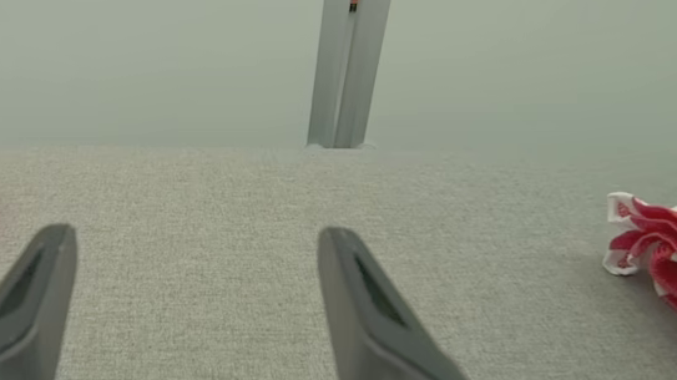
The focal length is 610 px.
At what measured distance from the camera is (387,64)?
0.80 m

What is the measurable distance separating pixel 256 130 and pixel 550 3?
0.38 metres

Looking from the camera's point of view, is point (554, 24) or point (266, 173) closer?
point (266, 173)

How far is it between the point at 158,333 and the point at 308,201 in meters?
0.16

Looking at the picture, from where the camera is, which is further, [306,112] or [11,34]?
[306,112]

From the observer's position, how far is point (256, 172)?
1.420 ft

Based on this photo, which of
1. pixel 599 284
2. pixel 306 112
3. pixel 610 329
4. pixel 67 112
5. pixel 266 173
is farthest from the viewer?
pixel 306 112

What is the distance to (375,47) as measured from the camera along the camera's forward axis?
0.79 metres

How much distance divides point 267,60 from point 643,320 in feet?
1.74

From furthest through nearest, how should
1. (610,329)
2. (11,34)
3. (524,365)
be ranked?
(11,34), (610,329), (524,365)

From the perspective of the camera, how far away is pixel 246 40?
0.74m

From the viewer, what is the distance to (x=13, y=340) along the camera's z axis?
0.07m

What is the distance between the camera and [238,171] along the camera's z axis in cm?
43.3

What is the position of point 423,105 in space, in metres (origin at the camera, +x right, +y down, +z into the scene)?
(0.103, -0.109, 0.843)

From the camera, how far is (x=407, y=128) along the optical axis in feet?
2.80

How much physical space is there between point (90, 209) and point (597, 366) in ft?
0.91

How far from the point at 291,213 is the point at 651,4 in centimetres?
65.7

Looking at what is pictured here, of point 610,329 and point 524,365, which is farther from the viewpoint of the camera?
point 610,329

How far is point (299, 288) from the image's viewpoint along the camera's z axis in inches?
12.48

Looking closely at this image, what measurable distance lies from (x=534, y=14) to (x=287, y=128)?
32.2 cm

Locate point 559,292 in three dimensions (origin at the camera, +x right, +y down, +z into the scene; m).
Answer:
(0.110, 0.053, 0.349)

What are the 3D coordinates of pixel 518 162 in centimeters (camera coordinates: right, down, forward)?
(13.0, -2.0, 50.6)

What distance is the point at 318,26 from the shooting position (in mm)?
758
